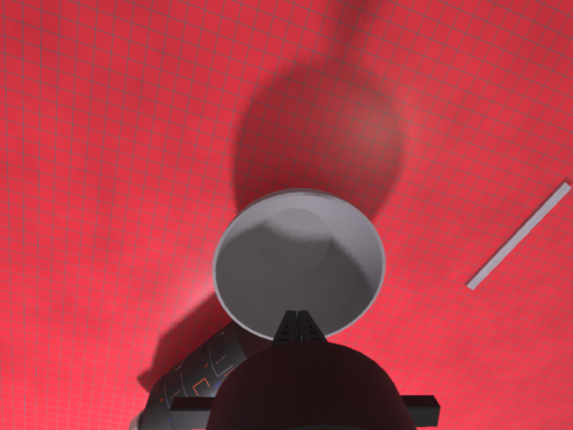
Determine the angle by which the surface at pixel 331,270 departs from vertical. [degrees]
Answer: 42
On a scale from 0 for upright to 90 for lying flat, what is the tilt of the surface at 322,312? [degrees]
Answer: 19
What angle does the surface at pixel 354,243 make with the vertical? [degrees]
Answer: 34
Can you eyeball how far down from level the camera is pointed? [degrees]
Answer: 69
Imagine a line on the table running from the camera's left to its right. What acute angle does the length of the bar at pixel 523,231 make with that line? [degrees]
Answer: 58
